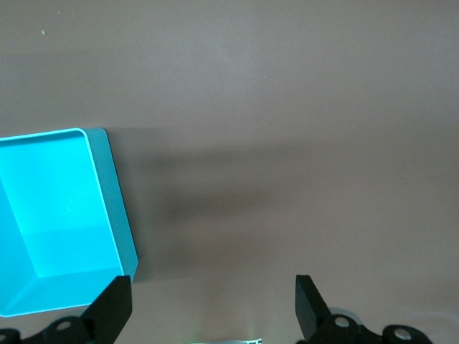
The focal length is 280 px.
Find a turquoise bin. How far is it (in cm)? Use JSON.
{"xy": [66, 238], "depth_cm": 57.9}
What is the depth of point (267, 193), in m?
0.574
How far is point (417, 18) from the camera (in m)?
0.496
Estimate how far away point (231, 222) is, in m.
0.587
